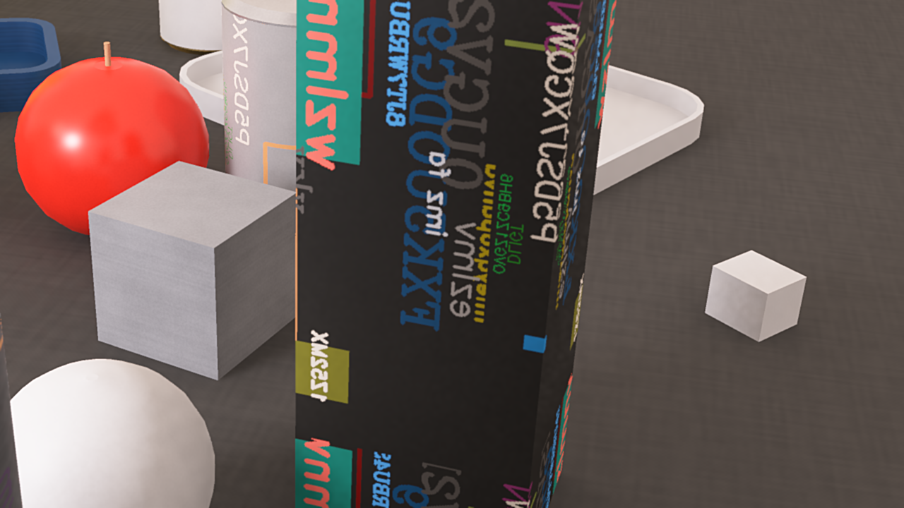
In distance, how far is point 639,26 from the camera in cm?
92.1

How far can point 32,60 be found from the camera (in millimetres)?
782

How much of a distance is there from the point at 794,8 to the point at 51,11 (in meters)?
0.54

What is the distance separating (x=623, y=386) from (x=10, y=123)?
0.38 metres

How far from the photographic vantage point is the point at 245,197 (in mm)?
505

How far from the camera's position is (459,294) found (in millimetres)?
356

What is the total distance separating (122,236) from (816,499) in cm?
26.5

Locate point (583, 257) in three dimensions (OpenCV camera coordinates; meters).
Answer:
(0.041, 0.001, 0.409)

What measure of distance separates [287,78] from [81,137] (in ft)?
0.29

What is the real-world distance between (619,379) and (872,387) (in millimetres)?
100

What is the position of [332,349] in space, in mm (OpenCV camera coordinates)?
(-34, 27, 376)

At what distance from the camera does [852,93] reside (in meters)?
0.82

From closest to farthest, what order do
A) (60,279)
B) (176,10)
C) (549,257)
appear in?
(549,257) → (60,279) → (176,10)

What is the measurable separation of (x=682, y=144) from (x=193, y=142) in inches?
11.20

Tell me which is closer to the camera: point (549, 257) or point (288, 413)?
point (549, 257)

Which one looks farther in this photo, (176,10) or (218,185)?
(176,10)

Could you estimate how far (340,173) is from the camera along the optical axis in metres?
0.35

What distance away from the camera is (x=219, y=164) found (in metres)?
0.67

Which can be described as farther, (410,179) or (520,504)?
(520,504)

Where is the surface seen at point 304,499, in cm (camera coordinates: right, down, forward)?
(-4.6, 7.6, 40.4)

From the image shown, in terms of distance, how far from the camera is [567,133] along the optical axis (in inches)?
12.99

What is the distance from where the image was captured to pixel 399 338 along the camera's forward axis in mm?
368

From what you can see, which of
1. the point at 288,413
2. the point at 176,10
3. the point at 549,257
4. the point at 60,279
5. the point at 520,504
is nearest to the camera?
the point at 549,257
